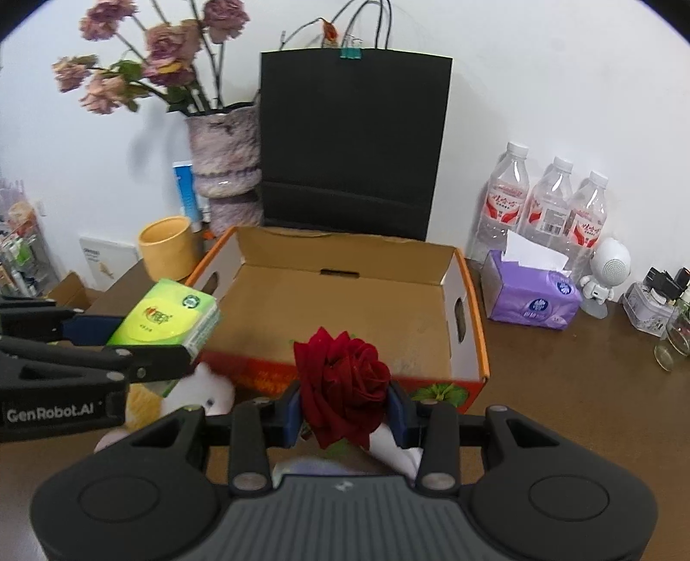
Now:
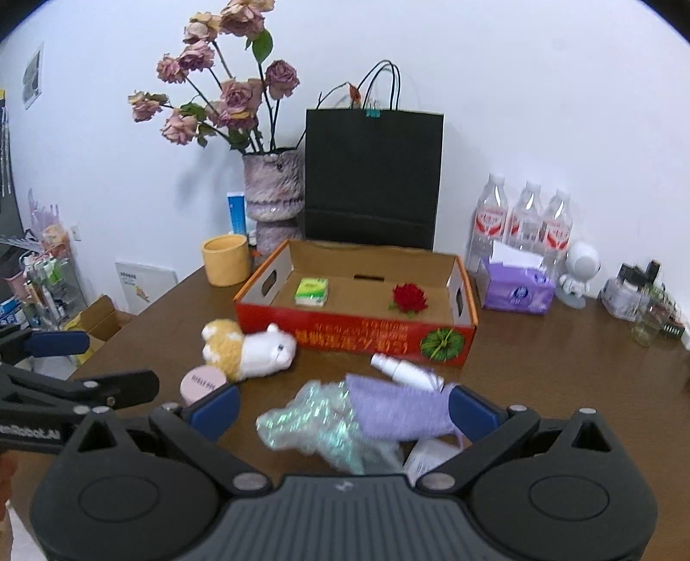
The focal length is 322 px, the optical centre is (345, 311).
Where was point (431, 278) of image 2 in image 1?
[421, 274]
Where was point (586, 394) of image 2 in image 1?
[603, 450]
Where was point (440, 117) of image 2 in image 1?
[447, 61]
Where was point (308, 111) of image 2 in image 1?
[264, 54]
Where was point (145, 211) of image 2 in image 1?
[101, 183]
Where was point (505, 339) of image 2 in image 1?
[514, 370]
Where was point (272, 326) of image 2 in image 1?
[201, 368]
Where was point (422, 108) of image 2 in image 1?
[421, 51]
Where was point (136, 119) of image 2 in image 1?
[62, 89]
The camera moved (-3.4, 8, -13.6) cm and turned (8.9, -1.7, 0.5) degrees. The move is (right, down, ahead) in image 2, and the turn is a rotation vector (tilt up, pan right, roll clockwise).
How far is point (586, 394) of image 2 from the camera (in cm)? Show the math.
Match in image 1: (603, 450)
Lens distortion: too large to triangulate
Depth by eye ≈ 36.0 cm
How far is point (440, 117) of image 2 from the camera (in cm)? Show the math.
Match in image 1: (447, 61)
Lens distortion: too large to triangulate
Depth by eye ≈ 43.6 cm
